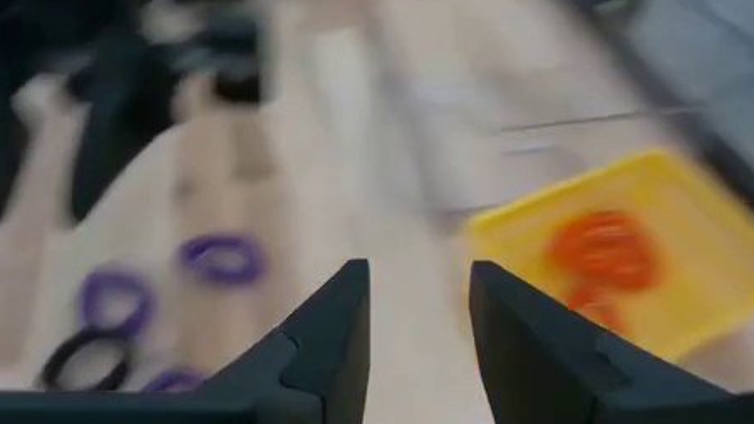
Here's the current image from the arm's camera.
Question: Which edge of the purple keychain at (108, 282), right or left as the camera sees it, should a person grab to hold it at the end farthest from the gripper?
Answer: Left.

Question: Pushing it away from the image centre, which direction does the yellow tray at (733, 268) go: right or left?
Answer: Right.

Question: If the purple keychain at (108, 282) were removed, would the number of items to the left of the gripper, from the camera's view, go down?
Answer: Yes.

